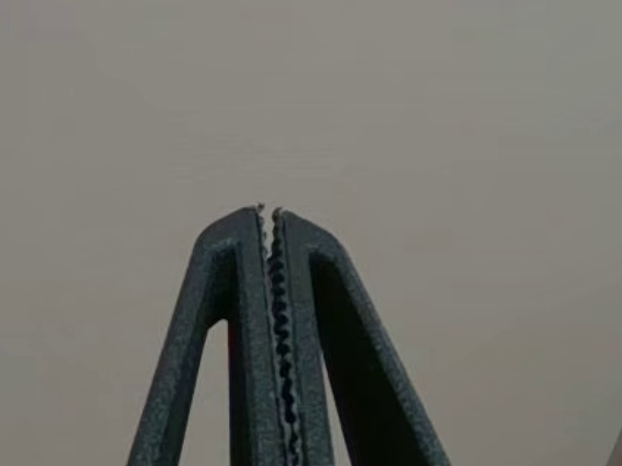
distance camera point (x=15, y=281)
approximately 56 cm
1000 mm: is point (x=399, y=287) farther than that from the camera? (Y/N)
N
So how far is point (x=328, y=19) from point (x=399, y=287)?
approximately 16 cm
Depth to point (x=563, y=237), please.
approximately 56 cm
